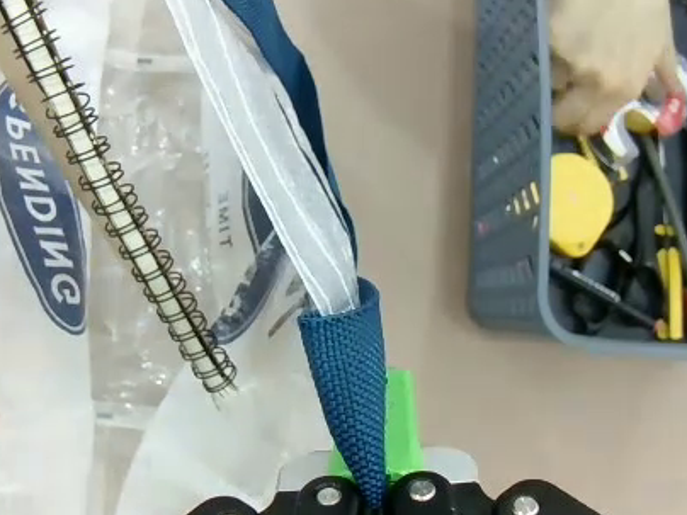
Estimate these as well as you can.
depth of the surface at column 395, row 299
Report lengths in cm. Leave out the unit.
36.7
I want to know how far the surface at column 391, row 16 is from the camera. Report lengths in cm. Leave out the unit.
39.5
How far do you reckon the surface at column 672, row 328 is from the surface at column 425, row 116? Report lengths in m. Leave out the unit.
0.208
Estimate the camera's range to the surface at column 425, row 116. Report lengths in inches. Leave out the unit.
15.3
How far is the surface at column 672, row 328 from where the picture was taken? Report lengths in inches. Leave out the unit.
13.7
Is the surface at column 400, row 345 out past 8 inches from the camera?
Yes.
